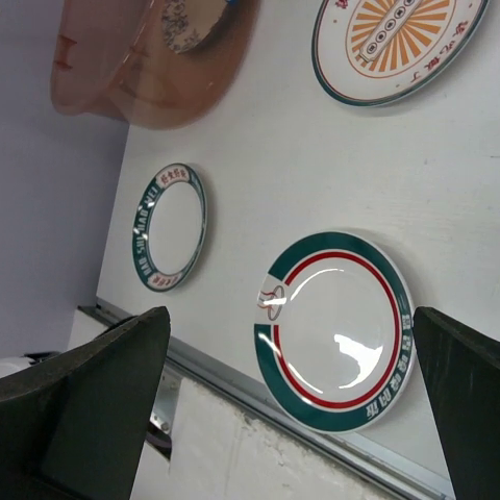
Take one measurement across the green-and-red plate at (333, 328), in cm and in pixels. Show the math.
True size ≈ 19.3 cm
Edge pixels: (333, 231), (333, 432)
Size in pixels = 432 - 231 = 201 px
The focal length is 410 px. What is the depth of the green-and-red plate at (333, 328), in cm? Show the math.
Depth = focal length × true size / size in pixels = 410 × 19.3 / 201 = 39.4 cm
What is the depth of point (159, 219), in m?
0.66
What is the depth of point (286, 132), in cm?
50.6
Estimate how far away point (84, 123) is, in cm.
77.5
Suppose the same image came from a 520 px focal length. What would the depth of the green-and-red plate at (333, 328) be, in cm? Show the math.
Depth = focal length × true size / size in pixels = 520 × 19.3 / 201 = 49.9 cm
